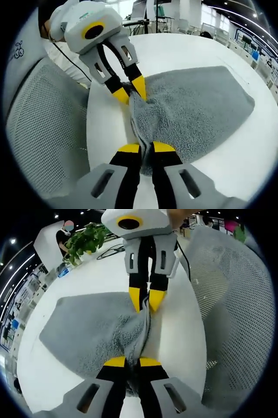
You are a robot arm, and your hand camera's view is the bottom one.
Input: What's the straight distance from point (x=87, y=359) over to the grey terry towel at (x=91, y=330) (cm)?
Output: 5.2 cm
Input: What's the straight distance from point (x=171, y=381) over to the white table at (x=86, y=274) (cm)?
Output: 48.4 cm
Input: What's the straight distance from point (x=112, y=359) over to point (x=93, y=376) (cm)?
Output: 4.8 cm
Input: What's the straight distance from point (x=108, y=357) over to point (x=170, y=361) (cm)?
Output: 8.8 cm
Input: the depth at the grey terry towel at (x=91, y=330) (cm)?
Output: 15.0 cm
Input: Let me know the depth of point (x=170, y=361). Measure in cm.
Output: 11.1 cm
